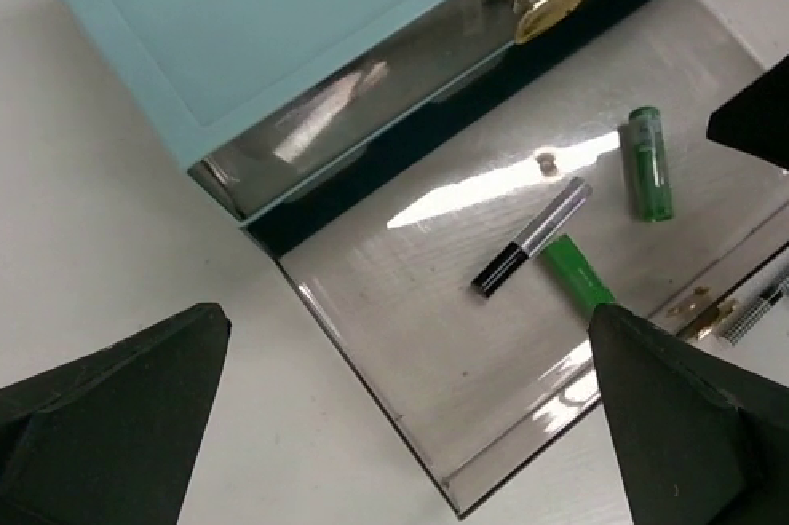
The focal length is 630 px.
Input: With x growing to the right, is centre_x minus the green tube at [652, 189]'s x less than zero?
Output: Yes
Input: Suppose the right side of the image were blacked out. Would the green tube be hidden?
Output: Yes
